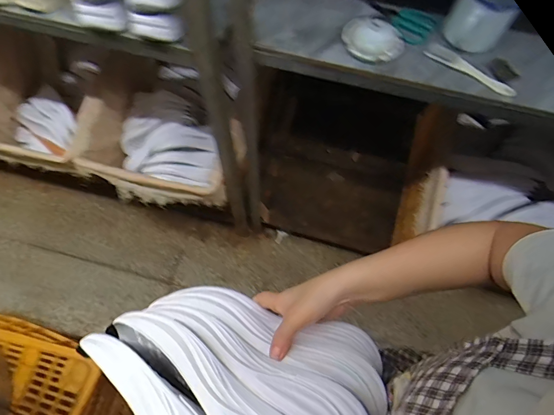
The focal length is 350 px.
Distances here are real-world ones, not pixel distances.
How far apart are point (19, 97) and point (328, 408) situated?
1604 millimetres

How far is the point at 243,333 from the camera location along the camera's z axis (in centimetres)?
40.2

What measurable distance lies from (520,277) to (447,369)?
130 millimetres

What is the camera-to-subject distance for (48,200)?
1536mm

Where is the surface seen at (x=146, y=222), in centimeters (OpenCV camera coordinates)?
(-57.3, 6.7, 152.7)

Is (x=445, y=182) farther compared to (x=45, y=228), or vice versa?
(x=45, y=228)

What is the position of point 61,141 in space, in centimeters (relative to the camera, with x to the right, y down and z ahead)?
(-80.0, -24.6, 129.1)

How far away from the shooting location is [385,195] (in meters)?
1.424

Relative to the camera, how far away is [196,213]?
150.1 centimetres

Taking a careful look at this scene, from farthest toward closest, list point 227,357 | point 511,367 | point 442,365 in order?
point 227,357 > point 442,365 > point 511,367

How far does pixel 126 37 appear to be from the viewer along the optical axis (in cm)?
66.5

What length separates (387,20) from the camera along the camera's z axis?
2.169 feet

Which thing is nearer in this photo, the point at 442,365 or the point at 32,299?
the point at 442,365

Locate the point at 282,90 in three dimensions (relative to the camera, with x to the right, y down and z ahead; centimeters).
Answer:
(2.4, -49.9, 148.1)

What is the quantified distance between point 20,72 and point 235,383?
1553 millimetres

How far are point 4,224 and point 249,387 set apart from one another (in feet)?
5.381

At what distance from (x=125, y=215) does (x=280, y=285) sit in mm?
754

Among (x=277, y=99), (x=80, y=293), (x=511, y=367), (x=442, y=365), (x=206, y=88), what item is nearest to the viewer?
(x=511, y=367)

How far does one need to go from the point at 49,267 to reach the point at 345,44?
1.420 metres

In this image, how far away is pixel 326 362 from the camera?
15.25 inches

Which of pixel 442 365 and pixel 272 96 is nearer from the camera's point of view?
pixel 442 365

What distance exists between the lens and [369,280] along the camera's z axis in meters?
0.417

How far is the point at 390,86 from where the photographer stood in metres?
0.639
